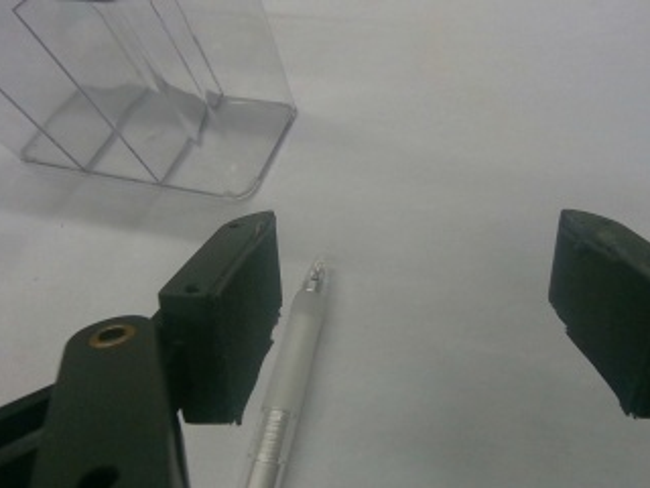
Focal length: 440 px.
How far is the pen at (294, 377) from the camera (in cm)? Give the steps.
Actual span ~ 1.0 cm
Edges: (277, 373), (309, 381)
Span in pixels = sqrt((309 - 277)**2 + (381 - 373)**2) = 33 px
Depth = focal length * actual span / span in pixels = 440 * 1.0 / 33 = 13.3 cm
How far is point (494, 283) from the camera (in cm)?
15.6
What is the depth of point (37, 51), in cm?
13.5
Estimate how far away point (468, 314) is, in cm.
15.1
